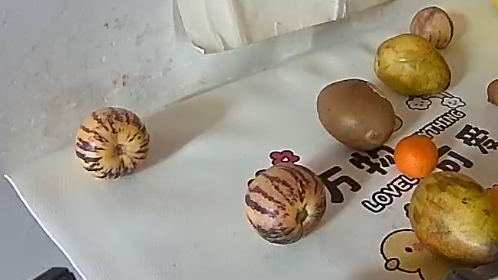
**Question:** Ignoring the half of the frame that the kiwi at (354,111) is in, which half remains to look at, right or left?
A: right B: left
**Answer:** B

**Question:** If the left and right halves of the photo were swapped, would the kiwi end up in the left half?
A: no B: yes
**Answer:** B

